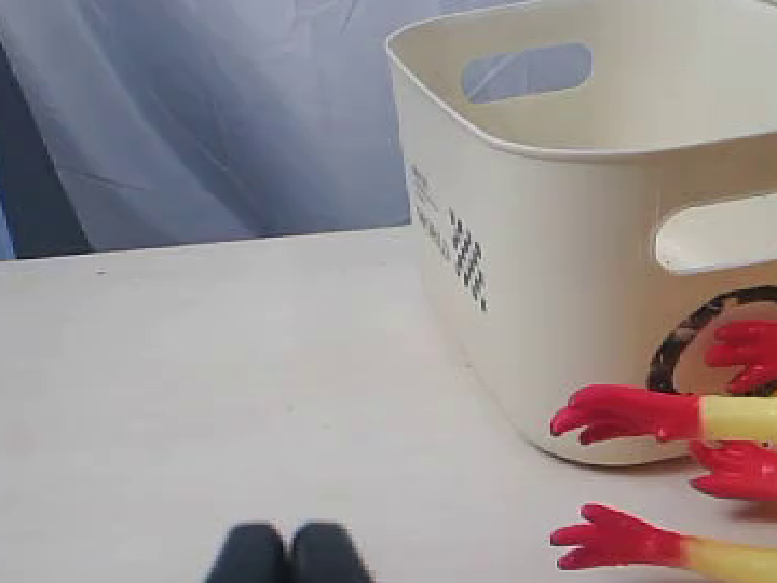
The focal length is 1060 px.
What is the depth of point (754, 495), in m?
0.40
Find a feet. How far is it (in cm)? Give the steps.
Pixel: (611, 536)
Edge pixels: (551, 539), (678, 533)
Size in the image = √((678 - 551)² + (539 - 533)²) = 127 px
Real size ≈ 4.2 cm
Distance from the camera = focal length × real size / size in the image = 1060 × 4.2 / 127 = 35.1 cm
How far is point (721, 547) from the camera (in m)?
0.37
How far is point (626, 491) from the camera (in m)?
0.43
